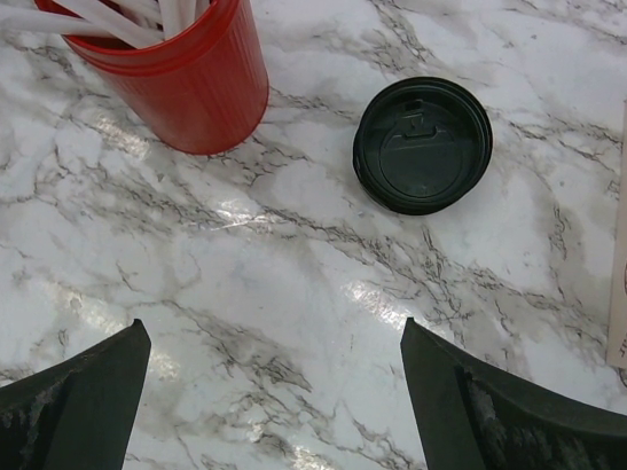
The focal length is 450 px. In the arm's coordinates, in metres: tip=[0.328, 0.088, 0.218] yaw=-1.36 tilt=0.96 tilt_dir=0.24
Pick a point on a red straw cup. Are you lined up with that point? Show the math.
Red straw cup: pixel (195, 86)
Where the gripper would land if lowered straight down: (295, 324)
Gap right in the image ≈ -0.052 m
Gap up in the image ≈ 0.138 m
Image right, in the arm's axes = (cos(yaw), sin(yaw)) = (cos(-1.36), sin(-1.36)) = (0.209, -0.978)
Image up, in the arm's axes = (-sin(yaw), cos(yaw)) = (0.978, 0.209)
Move = gap right · image right + gap up · image up = -0.052 · (0.209, -0.978) + 0.138 · (0.978, 0.209) = (0.124, 0.080) m
Target = tip + move = (0.328, 0.088) + (0.124, 0.080) = (0.452, 0.168) m
Distance to move = √(0.124² + 0.080²) = 0.148 m
Lined up (within 0.02 m)? 0.148 ≥ 0.02, so no
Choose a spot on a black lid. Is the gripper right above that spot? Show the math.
Black lid: pixel (422, 149)
Where the gripper would land if lowered straight down: (295, 324)
Gap right in the image ≈ 0.093 m
Gap up in the image ≈ 0.125 m
Image right, in the arm's axes = (cos(yaw), sin(yaw)) = (cos(-1.36), sin(-1.36)) = (0.209, -0.978)
Image up, in the arm's axes = (-sin(yaw), cos(yaw)) = (0.978, 0.209)
Move = gap right · image right + gap up · image up = 0.093 · (0.209, -0.978) + 0.125 · (0.978, 0.209) = (0.142, -0.065) m
Target = tip + move = (0.328, 0.088) + (0.142, -0.065) = (0.470, 0.023) m
Distance to move = √(0.142² + (-0.065)²) = 0.156 m
Lined up (within 0.02 m)? 0.156 ≥ 0.02, so no
